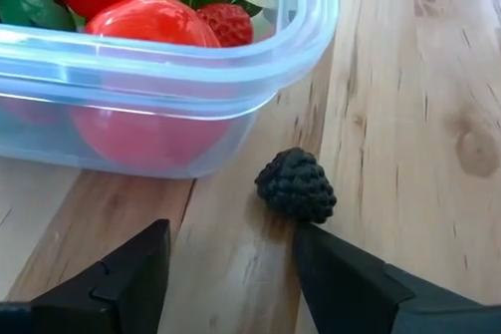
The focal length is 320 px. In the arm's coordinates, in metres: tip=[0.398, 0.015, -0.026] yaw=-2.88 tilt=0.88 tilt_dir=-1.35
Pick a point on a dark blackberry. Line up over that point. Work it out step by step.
Dark blackberry: pixel (296, 186)
Spot straight below the gripper: (238, 239)
Error right in the picture ≈ 0.017 m
Error up in the picture ≈ 0.012 m
Picture right, in the arm's axes = (cos(yaw), sin(yaw)) = (cos(-2.88), sin(-2.88)) = (-0.966, -0.259)
Picture up, in the arm's axes = (-sin(yaw), cos(yaw)) = (0.259, -0.966)
Move = error right × picture right + error up × picture up = 0.017 × (-0.966, -0.259) + 0.012 × (0.259, -0.966) = (-0.013, -0.016) m
New position = tip + move = (0.398, 0.015) + (-0.013, -0.016) = (0.385, -0.001) m
Distance to move = √((-0.013)² + (-0.016)²) = 0.021 m
Lined up before moving (within 0.02 m)? 0.021 ≥ 0.02, so no
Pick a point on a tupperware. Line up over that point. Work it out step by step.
Tupperware: pixel (187, 95)
Spot straight below the gripper: (238, 239)
Error right in the picture ≈ -0.017 m
Error up in the picture ≈ 0.015 m
Picture right, in the arm's axes = (cos(yaw), sin(yaw)) = (cos(-2.88), sin(-2.88)) = (-0.966, -0.259)
Picture up, in the arm's axes = (-sin(yaw), cos(yaw)) = (0.259, -0.966)
Move = error right × picture right + error up × picture up = -0.017 × (-0.966, -0.259) + 0.015 × (0.259, -0.966) = (0.020, -0.010) m
New position = tip + move = (0.398, 0.015) + (0.020, -0.010) = (0.418, 0.005) m
Distance to move = √(0.020² + (-0.010)²) = 0.022 m
Lined up before moving (within 0.02 m)? 0.022 ≥ 0.02, so no
